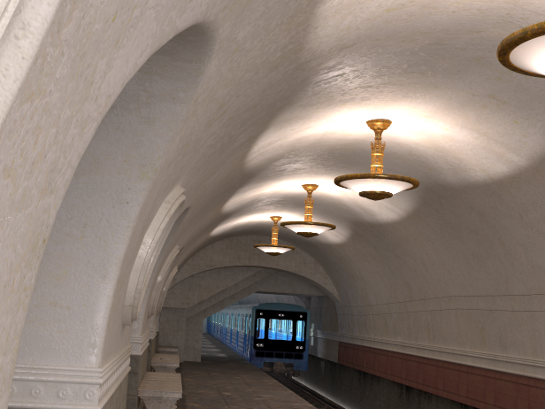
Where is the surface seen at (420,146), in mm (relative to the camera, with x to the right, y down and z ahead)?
(1930, -753, 10341)

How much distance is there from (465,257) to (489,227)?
5.20 feet

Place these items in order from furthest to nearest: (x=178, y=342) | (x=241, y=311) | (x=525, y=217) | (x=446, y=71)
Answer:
(x=241, y=311), (x=178, y=342), (x=525, y=217), (x=446, y=71)

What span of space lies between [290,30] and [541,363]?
25.5ft

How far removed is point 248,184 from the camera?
12.5 m

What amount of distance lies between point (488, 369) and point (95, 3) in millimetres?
12185

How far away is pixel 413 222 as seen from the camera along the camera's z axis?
13971 millimetres

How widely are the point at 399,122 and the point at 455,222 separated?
345 cm

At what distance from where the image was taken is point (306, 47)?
569 cm

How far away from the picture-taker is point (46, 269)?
4.72 m

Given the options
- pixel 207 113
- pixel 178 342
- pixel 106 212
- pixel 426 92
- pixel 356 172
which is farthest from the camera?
pixel 178 342

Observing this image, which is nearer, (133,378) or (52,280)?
(52,280)

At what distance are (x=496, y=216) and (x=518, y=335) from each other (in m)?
2.02

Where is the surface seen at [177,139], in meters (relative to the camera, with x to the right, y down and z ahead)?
(-0.56, -0.38, 4.60)

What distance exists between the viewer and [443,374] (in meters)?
14.9

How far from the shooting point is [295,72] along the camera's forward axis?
6.31 m

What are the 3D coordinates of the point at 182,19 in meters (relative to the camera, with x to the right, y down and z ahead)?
(-0.32, -0.65, 2.77)

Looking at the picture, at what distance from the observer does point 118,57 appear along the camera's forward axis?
219 centimetres

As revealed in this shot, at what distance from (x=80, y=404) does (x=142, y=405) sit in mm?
8393

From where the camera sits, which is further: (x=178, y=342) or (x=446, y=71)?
(x=178, y=342)

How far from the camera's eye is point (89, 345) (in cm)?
473

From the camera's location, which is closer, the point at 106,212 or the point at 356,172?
the point at 106,212

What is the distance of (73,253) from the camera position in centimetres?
473
